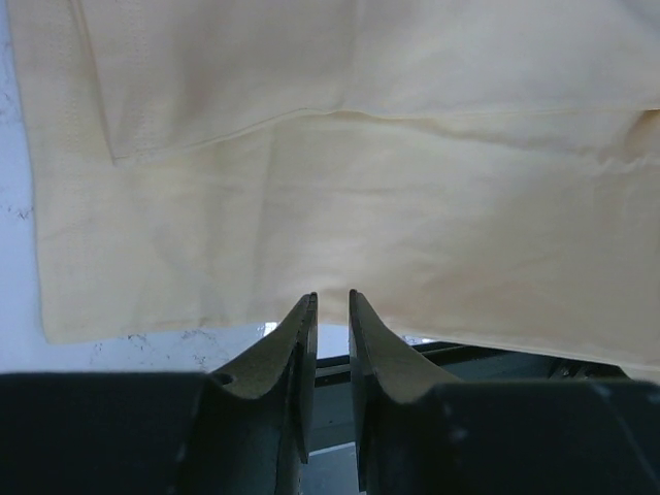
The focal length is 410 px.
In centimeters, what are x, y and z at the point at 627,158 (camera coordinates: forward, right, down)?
(32.6, 23.8, -7.4)

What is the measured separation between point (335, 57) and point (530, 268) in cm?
27.4

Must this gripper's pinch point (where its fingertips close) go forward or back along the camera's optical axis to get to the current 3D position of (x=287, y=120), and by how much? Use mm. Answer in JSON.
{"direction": "forward", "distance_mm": 68}

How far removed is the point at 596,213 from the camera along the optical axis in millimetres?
352

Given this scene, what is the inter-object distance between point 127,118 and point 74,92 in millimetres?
26

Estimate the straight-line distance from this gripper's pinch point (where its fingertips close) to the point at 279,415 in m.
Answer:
0.096

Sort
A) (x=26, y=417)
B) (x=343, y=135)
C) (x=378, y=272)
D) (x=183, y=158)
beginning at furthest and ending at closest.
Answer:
(x=378, y=272) > (x=343, y=135) > (x=183, y=158) > (x=26, y=417)

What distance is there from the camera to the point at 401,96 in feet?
0.748

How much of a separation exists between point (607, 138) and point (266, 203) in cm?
26.3

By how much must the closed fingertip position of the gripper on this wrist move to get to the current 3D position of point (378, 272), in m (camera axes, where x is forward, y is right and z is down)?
(0.165, 0.035, 0.000)

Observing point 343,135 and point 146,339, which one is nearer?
point 343,135

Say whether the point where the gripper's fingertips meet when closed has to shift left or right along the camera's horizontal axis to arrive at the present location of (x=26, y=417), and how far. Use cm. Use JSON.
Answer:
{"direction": "left", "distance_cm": 2.3}

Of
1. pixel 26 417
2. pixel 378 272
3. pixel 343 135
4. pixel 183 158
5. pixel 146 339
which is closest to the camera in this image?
pixel 26 417

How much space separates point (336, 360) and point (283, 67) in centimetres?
25.5

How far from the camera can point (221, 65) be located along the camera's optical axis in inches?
7.47

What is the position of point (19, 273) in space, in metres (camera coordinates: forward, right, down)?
(0.219, -0.174, 0.014)

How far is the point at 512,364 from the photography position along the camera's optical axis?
489 millimetres

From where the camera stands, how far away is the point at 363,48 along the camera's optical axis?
206 millimetres

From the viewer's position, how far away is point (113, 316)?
25.6 centimetres

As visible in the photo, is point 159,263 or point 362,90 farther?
point 159,263

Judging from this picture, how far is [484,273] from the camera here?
36.0 cm

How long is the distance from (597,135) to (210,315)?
12.29 inches

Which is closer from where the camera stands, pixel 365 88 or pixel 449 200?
pixel 365 88

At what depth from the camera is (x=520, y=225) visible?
0.336 metres

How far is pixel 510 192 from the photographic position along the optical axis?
30.8cm

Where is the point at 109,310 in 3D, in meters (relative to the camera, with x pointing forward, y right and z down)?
(0.253, -0.142, 0.039)

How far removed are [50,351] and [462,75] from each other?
12.06 inches
